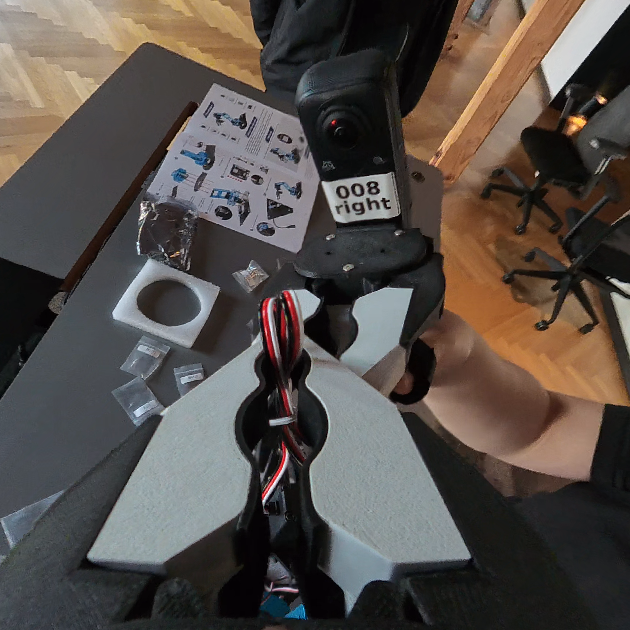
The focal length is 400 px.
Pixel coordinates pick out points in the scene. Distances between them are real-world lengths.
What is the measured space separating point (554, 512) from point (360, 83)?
0.458 metres

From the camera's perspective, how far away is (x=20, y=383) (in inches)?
17.84

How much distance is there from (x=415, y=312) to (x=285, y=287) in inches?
2.98

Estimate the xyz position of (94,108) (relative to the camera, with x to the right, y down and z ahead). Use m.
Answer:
(-0.420, -0.376, 0.791)

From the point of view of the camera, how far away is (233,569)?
0.066 metres

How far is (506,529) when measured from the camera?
6.6 cm

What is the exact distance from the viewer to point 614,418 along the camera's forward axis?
401mm

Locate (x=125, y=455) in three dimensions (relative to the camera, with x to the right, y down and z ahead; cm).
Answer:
(-4.1, 3.0, 7.8)

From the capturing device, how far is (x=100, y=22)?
2.945 m

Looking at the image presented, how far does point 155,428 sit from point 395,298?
133 millimetres

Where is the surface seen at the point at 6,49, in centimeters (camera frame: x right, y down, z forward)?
(-180.3, -149.7, 245.2)

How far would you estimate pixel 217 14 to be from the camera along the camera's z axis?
3574 millimetres

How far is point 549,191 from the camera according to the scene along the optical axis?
369.3 centimetres

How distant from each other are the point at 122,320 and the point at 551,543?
1.912ft

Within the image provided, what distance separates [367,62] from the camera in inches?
7.43

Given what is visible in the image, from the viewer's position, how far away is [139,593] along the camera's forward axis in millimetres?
52
